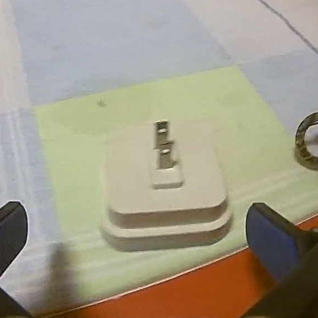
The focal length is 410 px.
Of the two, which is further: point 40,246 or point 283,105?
point 283,105

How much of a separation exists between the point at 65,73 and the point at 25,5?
110 millimetres

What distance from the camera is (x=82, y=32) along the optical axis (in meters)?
0.314

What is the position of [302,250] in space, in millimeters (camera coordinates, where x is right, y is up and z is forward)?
(38, -25, 103)

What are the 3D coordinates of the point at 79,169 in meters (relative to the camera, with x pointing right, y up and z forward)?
(-0.045, -0.006, 0.231)

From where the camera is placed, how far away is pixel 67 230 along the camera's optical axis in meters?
0.206

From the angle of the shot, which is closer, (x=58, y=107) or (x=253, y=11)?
(x=58, y=107)

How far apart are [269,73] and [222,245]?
0.148 meters

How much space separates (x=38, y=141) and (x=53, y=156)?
0.016 meters

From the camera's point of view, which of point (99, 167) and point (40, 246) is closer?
point (40, 246)

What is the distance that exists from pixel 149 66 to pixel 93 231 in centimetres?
13.7

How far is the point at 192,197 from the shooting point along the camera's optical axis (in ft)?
0.618

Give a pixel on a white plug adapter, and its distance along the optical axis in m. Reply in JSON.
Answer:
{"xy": [164, 199], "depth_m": 0.187}

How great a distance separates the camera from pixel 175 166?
19.6cm

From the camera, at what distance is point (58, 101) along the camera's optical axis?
0.868 ft

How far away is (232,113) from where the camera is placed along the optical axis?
0.265 meters

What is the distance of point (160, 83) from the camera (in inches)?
11.04

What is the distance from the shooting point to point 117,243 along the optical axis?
7.70 inches
